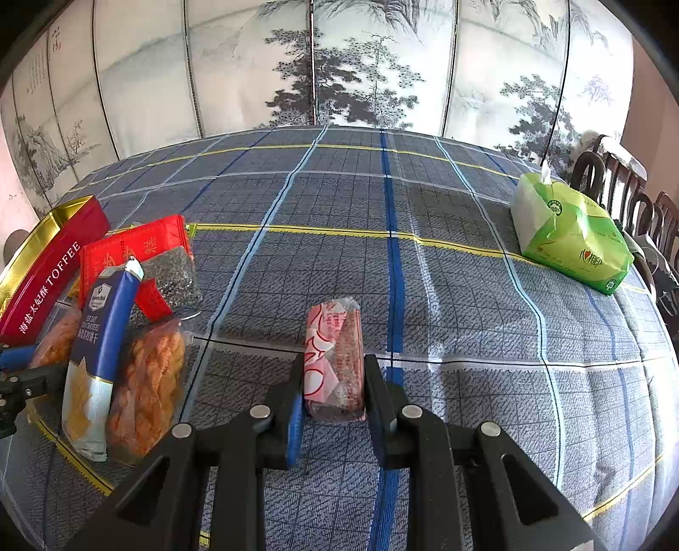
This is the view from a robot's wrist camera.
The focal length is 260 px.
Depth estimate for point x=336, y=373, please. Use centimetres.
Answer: 9.6 cm
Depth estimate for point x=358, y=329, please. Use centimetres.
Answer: 10.8 cm
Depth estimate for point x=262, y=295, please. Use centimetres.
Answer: 15.9 cm
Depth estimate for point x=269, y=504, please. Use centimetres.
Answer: 8.2 cm
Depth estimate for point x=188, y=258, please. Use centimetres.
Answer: 15.4 cm
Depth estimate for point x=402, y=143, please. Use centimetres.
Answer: 36.4 cm
